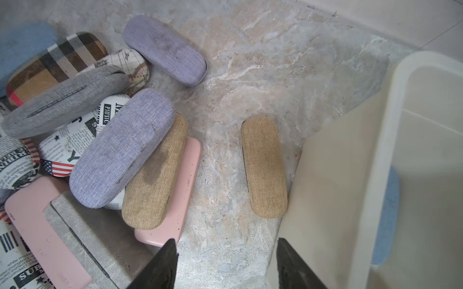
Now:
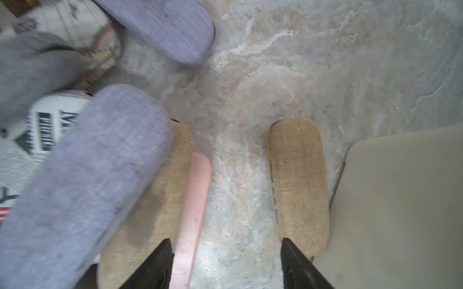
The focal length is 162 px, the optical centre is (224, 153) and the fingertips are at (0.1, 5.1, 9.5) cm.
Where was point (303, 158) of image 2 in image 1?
[263, 142]
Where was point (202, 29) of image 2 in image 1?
[197, 64]
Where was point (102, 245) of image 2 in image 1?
[130, 172]
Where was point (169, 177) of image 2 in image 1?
[171, 143]
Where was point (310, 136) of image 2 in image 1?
[267, 127]
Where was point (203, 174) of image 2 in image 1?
[194, 151]
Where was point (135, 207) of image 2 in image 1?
[150, 158]
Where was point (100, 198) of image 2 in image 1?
[134, 141]
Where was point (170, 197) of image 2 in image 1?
[171, 155]
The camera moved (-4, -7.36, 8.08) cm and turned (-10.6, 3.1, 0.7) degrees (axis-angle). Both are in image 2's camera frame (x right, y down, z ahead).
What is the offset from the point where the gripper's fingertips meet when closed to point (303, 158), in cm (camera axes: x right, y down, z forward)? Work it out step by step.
Match in image 1: (263, 142)
Lens distortion: small
Without the rotation = (263, 142) rotated by (10.6, -3.1, -0.7) degrees = (255, 111)
Parallax in x = 255 - 303 = -48 px
Pixels from centre = 255 - 224 = 31 px
Depth = (focal length * move right - pixels from centre * move ahead) / parallax = (162 * (-4) - 31 * 8.08) / (-48) = (-648 - 250.48) / (-48) = -898.48 / (-48) = 18.7 cm
Right of the camera = (x - centre x) * depth / focal length = (303 - 224) * 18.7 / 162 = 9.1 cm
Down from the camera = (y - centre y) * depth / focal length = (158 - 153) * 18.7 / 162 = 0.6 cm
From the fingertips = (right, down, depth) - fingertips = (9.1, 0.6, 18.7) - (0.1, 5.1, 9.5) = (9.0, -4.5, 9.2) cm
Would the fingertips close on that exact spot? no
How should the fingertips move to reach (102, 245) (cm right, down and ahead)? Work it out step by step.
Match in image 1: (130, 172)
Lens distortion: small
Without the rotation = (130, 172) rotated by (10.6, -3.1, -0.7) degrees = (118, 143)
Parallax in y = 143 - 245 = -102 px
Pixels from centre = 143 - 153 = -10 px
Depth = (focal length * move down - pixels from centre * move ahead) / parallax = (162 * (-7.36) - (-10) * 8.08) / (-102) = (-1192.32 - (-80.8)) / (-102) = -1111.52 / (-102) = 10.9 cm
Right of the camera: about -8.2 cm
Down from the camera: about 5.7 cm
From the fingertips = (right, down, depth) - fingertips = (-8.2, 5.7, 10.9) - (0.1, 5.1, 9.5) = (-8.3, 0.6, 1.4) cm
Would the fingertips close on that exact spot? no
